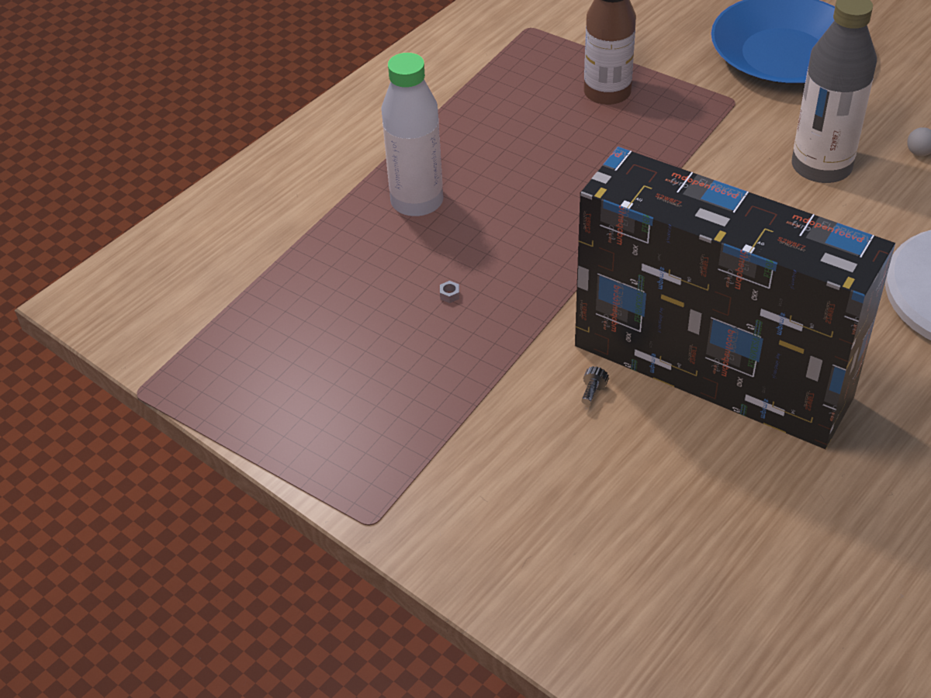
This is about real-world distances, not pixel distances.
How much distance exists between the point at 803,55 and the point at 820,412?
19.36 inches

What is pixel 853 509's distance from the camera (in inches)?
39.41

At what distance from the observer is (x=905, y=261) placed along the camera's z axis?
1.15 m

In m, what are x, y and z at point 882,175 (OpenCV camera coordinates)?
(0.377, -0.157, 1.245)

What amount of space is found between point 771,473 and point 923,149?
1.302ft

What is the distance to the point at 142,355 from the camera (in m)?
1.13

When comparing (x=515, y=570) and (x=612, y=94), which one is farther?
(x=612, y=94)

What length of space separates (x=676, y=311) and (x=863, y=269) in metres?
0.15

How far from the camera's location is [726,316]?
39.35 inches

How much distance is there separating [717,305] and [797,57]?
0.47 m

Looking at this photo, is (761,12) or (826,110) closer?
(826,110)

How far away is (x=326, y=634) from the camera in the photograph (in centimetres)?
202.6

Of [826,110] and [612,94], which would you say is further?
[612,94]

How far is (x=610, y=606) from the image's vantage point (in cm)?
95.3

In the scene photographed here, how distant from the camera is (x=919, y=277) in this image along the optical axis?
44.56 inches

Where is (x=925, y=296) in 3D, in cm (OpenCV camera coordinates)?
(37.2, -4.2, 111.7)

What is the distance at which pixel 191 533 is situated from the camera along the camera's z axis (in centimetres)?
215.7
